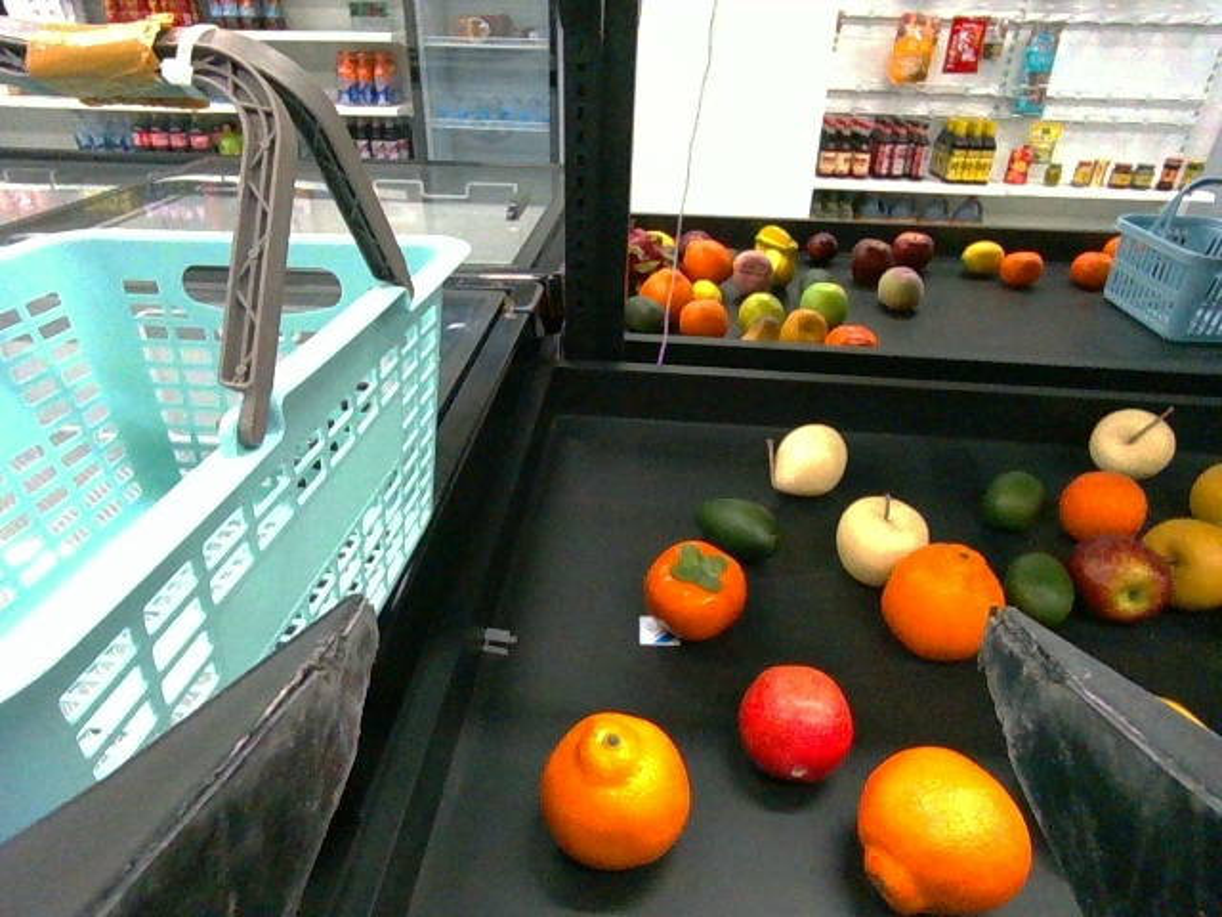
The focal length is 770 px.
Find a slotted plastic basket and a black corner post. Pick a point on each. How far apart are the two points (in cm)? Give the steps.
Slotted plastic basket: pixel (1165, 281), depth ≈ 131.3 cm
Black corner post: pixel (600, 27), depth ≈ 80.6 cm
Offset across the image ≈ 98.8 cm
Depth offset = 131.3 - 80.6 = 50.7 cm
Total distance = √(offset across the image² + depth offset²) = √(98.8² + 50.7²) = 111.0 cm
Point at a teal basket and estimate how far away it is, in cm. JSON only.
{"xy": [167, 553], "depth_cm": 22.8}
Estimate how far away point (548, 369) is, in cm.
98.7
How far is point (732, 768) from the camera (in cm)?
55.5
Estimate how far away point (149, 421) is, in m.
0.532
